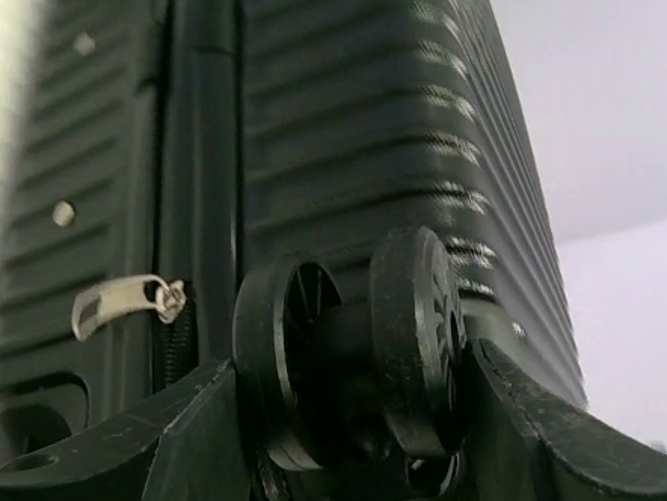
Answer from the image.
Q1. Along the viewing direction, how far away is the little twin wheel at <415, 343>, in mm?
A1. About 119 mm.

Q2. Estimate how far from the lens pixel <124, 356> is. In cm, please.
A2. About 19.7 cm.

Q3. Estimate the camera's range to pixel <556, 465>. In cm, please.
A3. About 7.4 cm.

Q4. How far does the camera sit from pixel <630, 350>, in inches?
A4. About 33.3 in.

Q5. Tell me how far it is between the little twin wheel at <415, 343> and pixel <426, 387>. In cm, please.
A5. About 0.9 cm.

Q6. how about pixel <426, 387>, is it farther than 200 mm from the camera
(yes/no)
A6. No.

